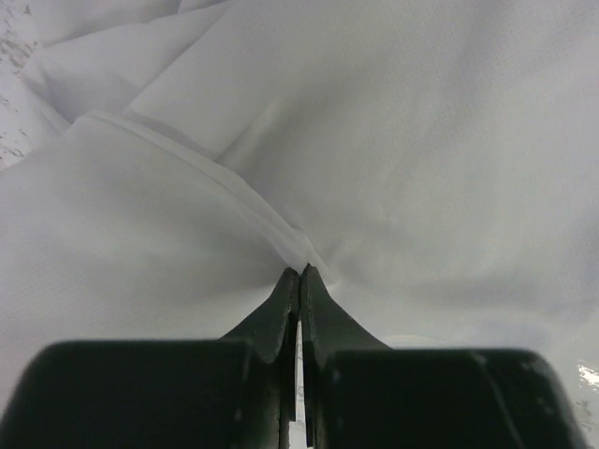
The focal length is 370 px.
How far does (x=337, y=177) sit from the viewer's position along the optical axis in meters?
0.14

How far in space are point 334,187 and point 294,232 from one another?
0.02 metres

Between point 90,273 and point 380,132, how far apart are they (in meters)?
0.12

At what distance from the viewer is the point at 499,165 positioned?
5.11 inches

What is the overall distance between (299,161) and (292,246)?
0.106 ft

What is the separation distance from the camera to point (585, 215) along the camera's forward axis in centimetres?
13.3

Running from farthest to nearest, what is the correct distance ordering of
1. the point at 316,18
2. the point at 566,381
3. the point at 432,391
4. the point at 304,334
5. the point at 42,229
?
the point at 566,381, the point at 42,229, the point at 316,18, the point at 304,334, the point at 432,391

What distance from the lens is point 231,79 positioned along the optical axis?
12.3 cm

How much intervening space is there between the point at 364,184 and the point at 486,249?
0.182 ft

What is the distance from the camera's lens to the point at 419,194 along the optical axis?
0.14 meters

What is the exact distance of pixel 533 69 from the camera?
113mm

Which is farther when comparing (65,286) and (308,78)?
(65,286)

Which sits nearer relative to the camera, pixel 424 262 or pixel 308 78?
pixel 308 78

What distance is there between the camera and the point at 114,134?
12.4 cm

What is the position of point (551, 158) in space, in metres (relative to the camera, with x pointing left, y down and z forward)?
(-0.085, -0.023, 0.126)

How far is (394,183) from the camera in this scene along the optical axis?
0.14 metres

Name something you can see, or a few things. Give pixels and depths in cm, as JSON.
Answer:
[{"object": "white t-shirt", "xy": [421, 140], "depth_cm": 12.8}]

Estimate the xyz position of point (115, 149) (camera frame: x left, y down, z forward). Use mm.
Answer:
(65, -26, 125)
